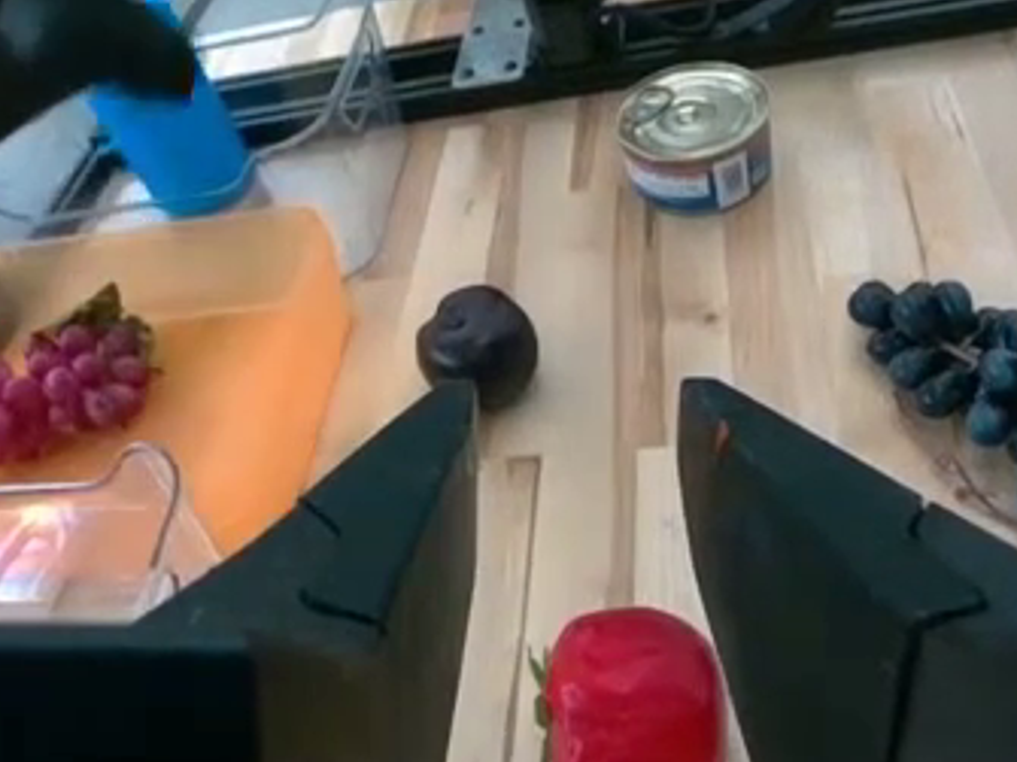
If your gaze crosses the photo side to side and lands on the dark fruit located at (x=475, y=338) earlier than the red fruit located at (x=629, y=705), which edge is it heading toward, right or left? right
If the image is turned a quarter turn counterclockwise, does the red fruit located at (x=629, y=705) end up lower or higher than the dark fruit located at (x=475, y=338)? higher
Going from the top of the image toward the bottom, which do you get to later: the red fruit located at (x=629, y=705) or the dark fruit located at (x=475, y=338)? the red fruit
